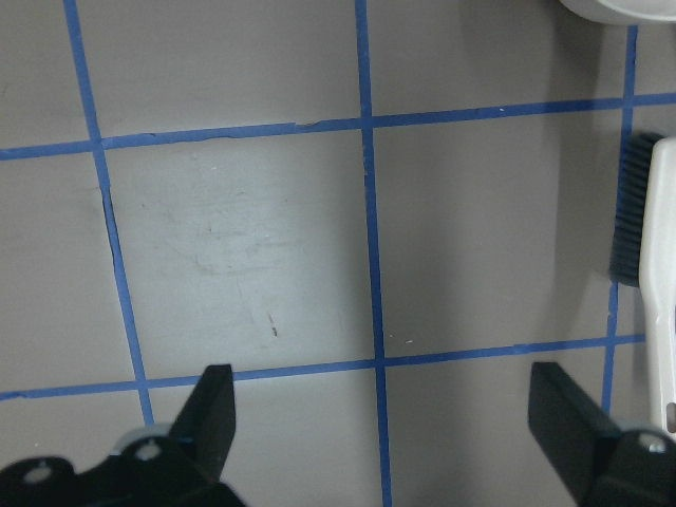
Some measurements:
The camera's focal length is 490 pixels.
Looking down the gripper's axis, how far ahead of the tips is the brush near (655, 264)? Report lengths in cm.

Still 27.6 centimetres.

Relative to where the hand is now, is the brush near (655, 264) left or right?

Right, I think.

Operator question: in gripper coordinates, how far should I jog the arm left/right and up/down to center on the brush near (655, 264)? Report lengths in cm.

It's 25.1 centimetres right and 2.8 centimetres down.

